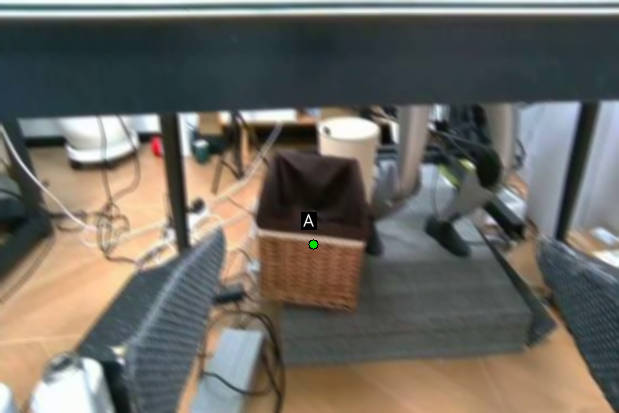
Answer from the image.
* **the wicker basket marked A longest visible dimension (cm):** 29.0
